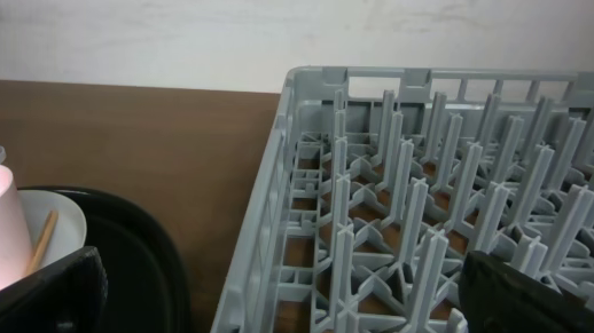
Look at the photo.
Operator: Turning the image 90 degrees counterclockwise, in which half would the chopstick at (52, 217) land, top or bottom?
Robot: bottom
Operator: Suppose two copies of the black tray at (147, 308) slid sideways at the same speed in opposite directions. Which way, right or left, is the one that exits the photo last going?
Robot: right
Operator: Suppose another picture is butted against this photo's left edge. Is the black tray at (147, 308) nearer that shared border than the opposite edge?
Robot: yes
